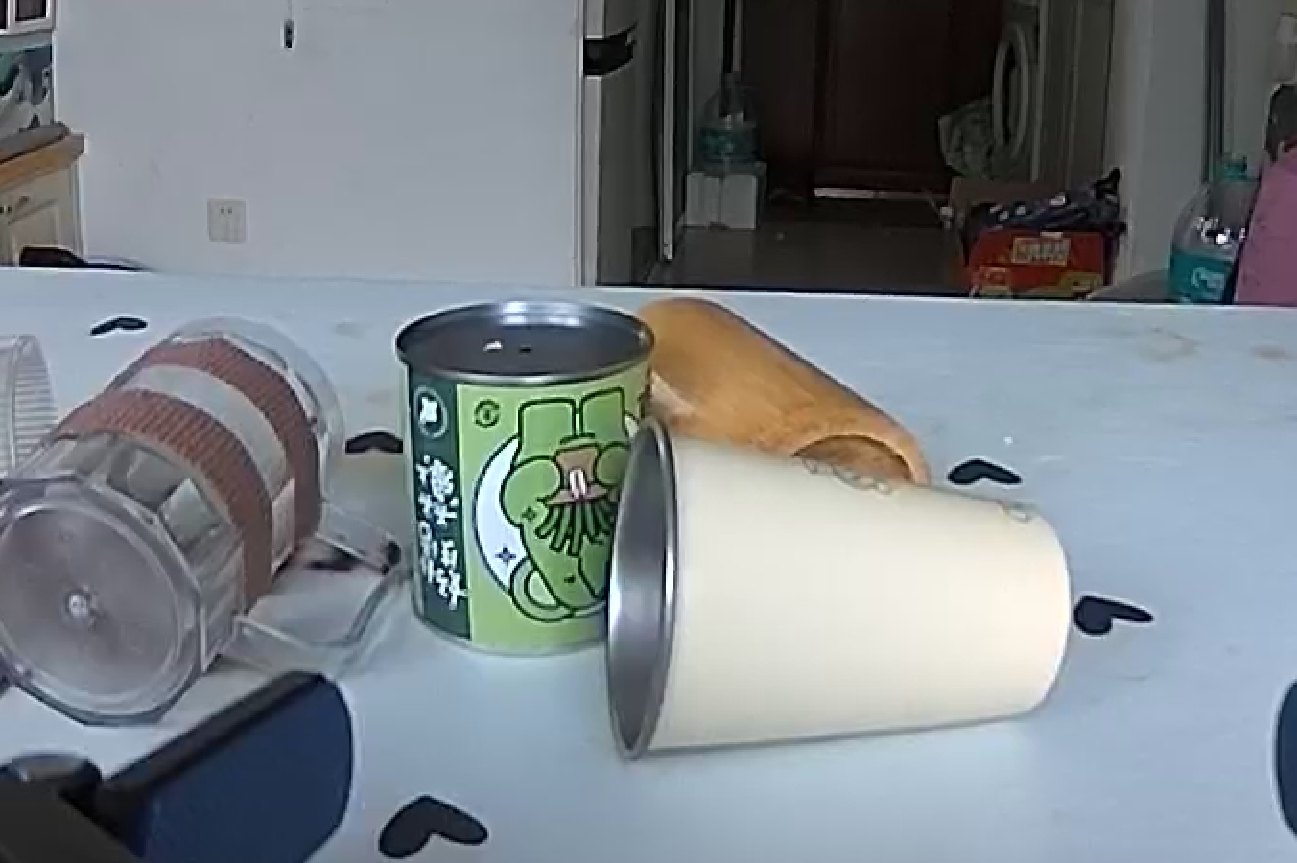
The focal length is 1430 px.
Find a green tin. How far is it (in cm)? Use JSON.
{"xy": [522, 396], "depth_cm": 36.6}
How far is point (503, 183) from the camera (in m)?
2.64
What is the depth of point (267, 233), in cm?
266.7
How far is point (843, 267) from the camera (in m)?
3.80
